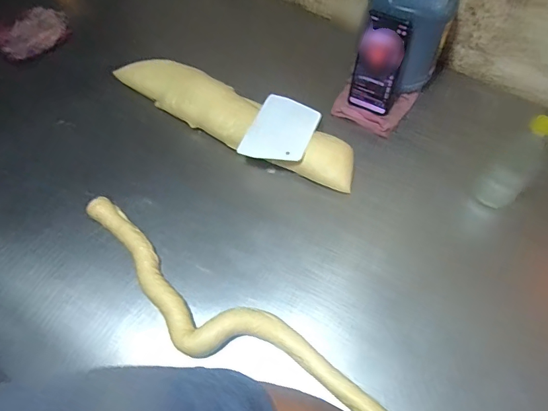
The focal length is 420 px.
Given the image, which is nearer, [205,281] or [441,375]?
[441,375]

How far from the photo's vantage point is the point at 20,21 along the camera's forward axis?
910 mm

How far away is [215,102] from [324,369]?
1.571 feet

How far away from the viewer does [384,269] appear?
63.2 cm

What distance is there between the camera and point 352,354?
57.9cm

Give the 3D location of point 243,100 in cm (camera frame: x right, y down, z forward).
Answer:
(-5.4, -19.0, 75.9)

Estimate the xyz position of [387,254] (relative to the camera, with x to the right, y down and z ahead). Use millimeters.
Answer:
(178, 77, 645)

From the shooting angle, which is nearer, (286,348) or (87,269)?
(286,348)

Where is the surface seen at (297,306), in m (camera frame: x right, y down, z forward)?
(0.035, 0.148, 0.608)

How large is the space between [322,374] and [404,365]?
11.7 centimetres

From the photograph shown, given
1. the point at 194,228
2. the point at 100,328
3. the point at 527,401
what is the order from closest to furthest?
the point at 527,401 < the point at 100,328 < the point at 194,228

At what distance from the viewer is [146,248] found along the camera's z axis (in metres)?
0.632

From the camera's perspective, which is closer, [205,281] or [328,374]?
[328,374]

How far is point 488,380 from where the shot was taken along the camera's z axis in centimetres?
54.2

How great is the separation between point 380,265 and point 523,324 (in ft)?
0.735

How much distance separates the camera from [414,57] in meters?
0.708

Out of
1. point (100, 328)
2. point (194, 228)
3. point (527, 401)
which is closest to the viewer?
point (527, 401)

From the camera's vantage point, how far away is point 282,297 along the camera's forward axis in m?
0.613

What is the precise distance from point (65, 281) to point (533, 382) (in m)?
0.679

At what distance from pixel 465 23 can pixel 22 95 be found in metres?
0.937

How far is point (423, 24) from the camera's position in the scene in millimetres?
669

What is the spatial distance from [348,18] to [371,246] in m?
0.515

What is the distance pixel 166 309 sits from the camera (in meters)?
0.586
